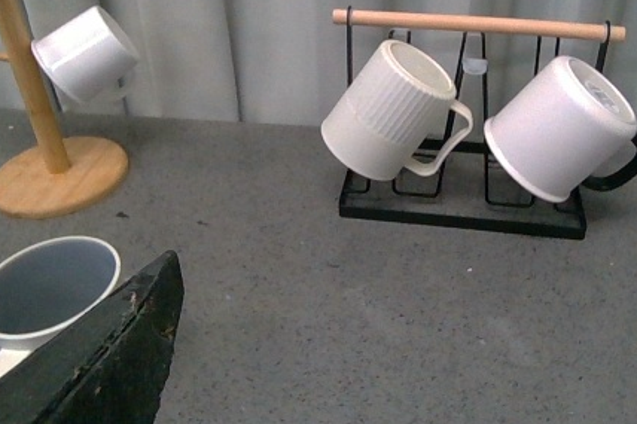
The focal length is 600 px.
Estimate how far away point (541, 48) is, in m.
0.54
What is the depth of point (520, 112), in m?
0.48
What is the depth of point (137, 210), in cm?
56.5
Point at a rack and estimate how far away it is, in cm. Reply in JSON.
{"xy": [472, 194], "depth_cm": 58.3}
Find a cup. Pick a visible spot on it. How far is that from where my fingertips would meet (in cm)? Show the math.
Where the fingertips would meet: at (412, 266), depth ≈ 10.0 cm
Cup: at (402, 92), depth ≈ 46.5 cm
Ahead = object depth − fingertip depth = 46.5 − 10.0 = 36.5 cm
Right of the fingertips ≈ 2.1 cm
Down from the fingertips ≈ -5.4 cm
Distance = √(ahead² + right² + down²) = √(36.5² + 2.1² + (-5.4)²) = 37.0 cm
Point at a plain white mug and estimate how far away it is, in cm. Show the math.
Position in the image: (567, 122)
Opposite edges: (521, 185), (620, 93)
Apparent size = √((620 − 521)² + (185 − 93)²) = 135 px
Physical size ≈ 10.9 cm
Depth = focal length × physical size / apparent size = 600 × 10.9 / 135 = 48.4 cm
